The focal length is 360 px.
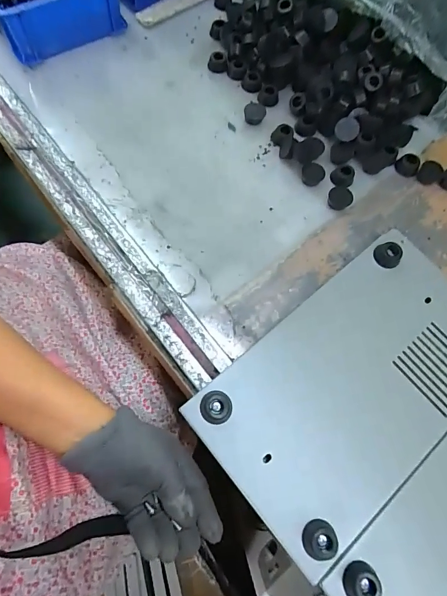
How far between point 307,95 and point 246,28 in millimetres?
114

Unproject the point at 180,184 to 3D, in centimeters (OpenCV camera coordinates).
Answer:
(-4.7, -12.4, 39.2)

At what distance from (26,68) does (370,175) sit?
0.41 m

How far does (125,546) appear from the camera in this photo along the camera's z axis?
37.6cm

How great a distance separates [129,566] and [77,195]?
0.50 m

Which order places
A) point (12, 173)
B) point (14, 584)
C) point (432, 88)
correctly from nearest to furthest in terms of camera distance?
point (14, 584)
point (432, 88)
point (12, 173)

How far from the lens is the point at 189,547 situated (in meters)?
0.33

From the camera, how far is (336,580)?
0.27m

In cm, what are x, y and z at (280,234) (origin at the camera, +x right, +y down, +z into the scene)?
(5.8, -6.5, 37.3)

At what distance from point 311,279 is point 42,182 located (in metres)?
0.29

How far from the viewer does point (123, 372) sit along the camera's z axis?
1.341ft

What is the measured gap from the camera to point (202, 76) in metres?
0.44

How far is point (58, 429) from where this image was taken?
0.30 metres

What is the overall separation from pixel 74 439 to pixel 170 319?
12.7 cm

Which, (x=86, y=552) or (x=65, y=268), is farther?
(x=65, y=268)

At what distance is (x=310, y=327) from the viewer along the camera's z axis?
32.6 centimetres

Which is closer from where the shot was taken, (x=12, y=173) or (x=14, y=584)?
(x=14, y=584)

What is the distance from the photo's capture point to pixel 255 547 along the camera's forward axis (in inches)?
24.34

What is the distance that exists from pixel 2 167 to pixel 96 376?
117.6 centimetres

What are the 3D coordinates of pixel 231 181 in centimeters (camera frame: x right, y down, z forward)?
(0.8, -12.8, 39.2)

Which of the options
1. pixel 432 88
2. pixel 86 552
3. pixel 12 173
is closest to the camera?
pixel 86 552

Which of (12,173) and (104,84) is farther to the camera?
(12,173)

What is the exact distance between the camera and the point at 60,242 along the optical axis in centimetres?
48.7
